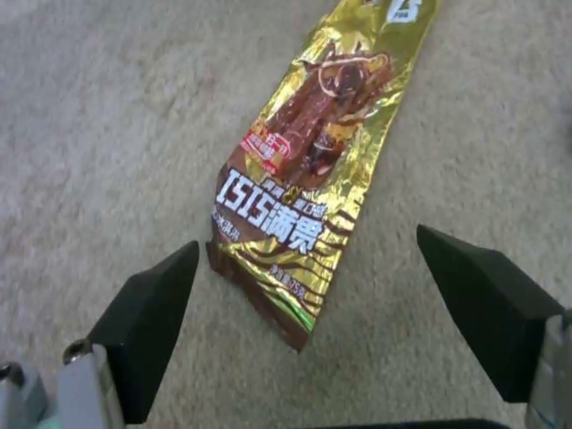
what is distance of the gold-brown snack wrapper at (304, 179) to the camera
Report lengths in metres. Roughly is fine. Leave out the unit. 0.16
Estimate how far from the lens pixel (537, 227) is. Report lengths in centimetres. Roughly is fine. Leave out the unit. 16
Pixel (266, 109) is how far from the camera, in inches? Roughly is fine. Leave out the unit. 7
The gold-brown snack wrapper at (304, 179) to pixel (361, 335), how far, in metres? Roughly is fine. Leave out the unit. 0.07
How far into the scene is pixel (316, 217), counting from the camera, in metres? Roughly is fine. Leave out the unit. 0.16
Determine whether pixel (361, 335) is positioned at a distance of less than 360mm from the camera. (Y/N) Y
